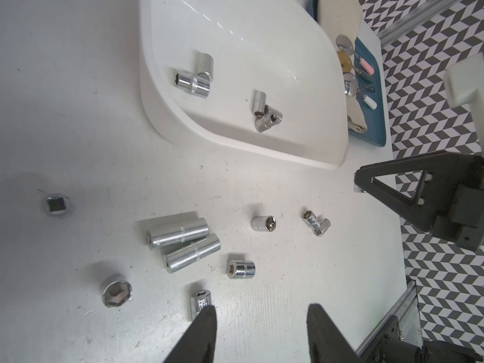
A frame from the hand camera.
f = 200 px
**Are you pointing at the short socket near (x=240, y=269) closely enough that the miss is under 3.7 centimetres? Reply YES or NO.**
NO.

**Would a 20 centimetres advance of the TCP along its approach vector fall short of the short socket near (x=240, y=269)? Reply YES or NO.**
NO.

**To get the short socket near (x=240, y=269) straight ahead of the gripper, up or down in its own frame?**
Down.

